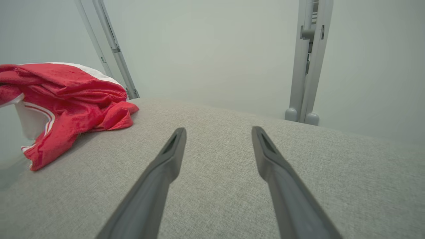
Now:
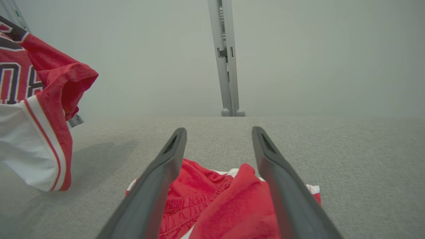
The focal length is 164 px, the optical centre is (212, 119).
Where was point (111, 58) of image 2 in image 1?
[170, 33]
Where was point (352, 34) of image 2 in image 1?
out of view
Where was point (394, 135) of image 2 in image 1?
out of view
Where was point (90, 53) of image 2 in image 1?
[151, 27]
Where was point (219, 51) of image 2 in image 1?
[303, 31]
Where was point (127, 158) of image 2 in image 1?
hidden
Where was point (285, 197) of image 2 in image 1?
on the gripper
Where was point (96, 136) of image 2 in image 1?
[138, 119]
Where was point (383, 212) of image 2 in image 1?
out of view
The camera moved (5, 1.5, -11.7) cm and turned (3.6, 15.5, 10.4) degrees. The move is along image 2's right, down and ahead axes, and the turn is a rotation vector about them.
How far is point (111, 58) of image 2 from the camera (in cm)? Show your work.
In image 1: (170, 33)
Lens distortion: small
Corrected for the turn = (170, 33) rotated by (-3.6, -15.5, -10.4) degrees = (104, 50)
Parallax in y = 50 - 58 = -8 px, too small to triangulate
Depth ~ 78.3 cm
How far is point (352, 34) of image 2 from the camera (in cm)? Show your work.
In image 1: out of view, so can't triangulate
Depth ~ 48.3 cm
